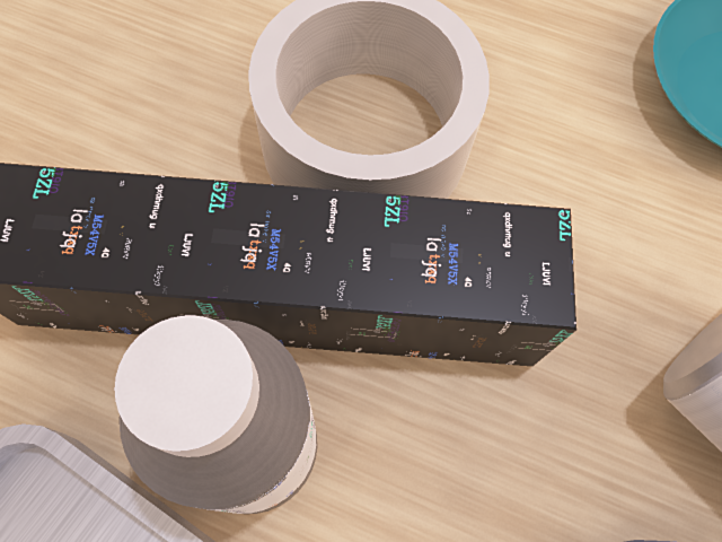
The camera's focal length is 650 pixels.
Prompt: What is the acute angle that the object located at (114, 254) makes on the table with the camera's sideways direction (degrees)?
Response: 4

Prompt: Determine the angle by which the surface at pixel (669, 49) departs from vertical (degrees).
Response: 49

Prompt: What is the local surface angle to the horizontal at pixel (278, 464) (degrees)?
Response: 63

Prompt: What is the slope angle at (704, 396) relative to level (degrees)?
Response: 75

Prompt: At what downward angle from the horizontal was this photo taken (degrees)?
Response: 68

